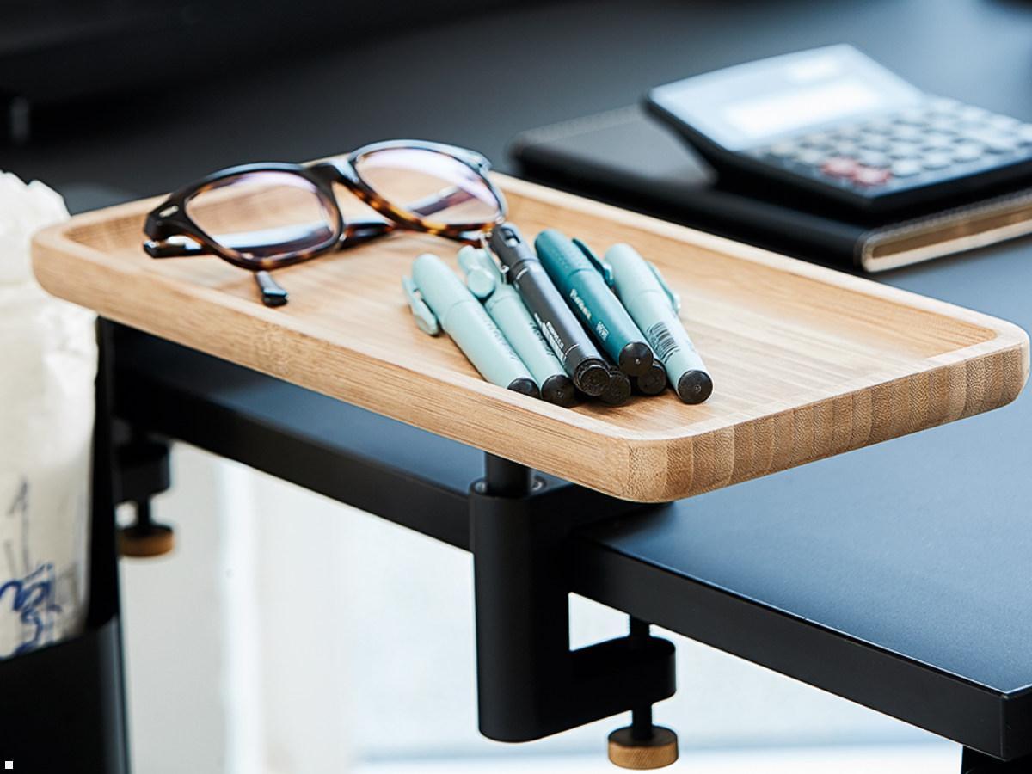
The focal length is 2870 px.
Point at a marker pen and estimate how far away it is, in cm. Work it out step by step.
Pixel: (550, 310)
Edges: (496, 228), (602, 391)
Size in pixels = √((602 − 496)² + (391 − 228)²) = 194 px
Actual size ≈ 6.6 cm
Depth = focal length × actual size ÷ size in pixels = 2870 × 6.6 ÷ 194 = 97.6 cm
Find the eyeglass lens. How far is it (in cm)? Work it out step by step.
Pixel: (264, 215)
Edges: (186, 206), (335, 221)
Size in pixels = √((335 − 186)² + (221 − 206)²) = 150 px
Actual size ≈ 6.0 cm
Depth = focal length × actual size ÷ size in pixels = 2870 × 6.0 ÷ 150 = 114.8 cm
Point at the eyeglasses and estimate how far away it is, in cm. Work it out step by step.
Pixel: (314, 215)
Edges: (146, 233), (490, 184)
Size in pixels = √((490 − 146)² + (233 − 184)²) = 347 px
Actual size ≈ 13.6 cm
Depth = focal length × actual size ÷ size in pixels = 2870 × 13.6 ÷ 347 = 112.5 cm
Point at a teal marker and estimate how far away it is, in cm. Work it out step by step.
Pixel: (660, 321)
Edges: (616, 244), (703, 399)
Size in pixels = √((703 − 616)² + (399 − 244)²) = 178 px
Actual size ≈ 6.1 cm
Depth = focal length × actual size ÷ size in pixels = 2870 × 6.1 ÷ 178 = 98.4 cm
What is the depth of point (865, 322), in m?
0.999
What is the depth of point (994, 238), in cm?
132.6
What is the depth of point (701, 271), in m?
1.074
